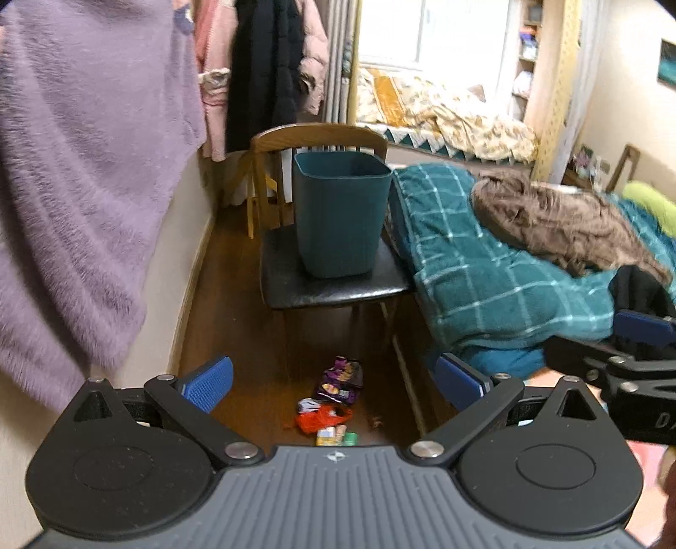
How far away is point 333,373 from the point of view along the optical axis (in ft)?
3.476

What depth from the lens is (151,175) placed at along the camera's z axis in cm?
59.8

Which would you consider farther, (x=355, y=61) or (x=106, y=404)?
(x=355, y=61)

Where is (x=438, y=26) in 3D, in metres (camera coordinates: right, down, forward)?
(0.869, -2.130, 1.897)

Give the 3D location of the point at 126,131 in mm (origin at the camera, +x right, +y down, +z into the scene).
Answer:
(-397, -284, 453)

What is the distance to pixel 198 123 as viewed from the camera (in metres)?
0.816

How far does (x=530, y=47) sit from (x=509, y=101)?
62.2 centimetres

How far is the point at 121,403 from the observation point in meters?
0.070

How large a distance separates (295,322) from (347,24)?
151.4 centimetres

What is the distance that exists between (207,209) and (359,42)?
4.084 feet

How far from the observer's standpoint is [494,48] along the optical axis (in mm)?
2031

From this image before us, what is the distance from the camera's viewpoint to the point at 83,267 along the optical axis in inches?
11.42

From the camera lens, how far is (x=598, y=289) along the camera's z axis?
64.2 cm

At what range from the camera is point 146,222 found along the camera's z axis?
1.813 ft

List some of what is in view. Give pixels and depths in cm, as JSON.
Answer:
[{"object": "teal bin", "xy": [340, 216], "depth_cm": 69.7}, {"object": "chair", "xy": [334, 287], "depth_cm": 81.1}]

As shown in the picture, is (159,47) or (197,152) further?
(197,152)

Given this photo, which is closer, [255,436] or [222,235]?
[255,436]

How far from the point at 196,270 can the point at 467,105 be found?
2106mm
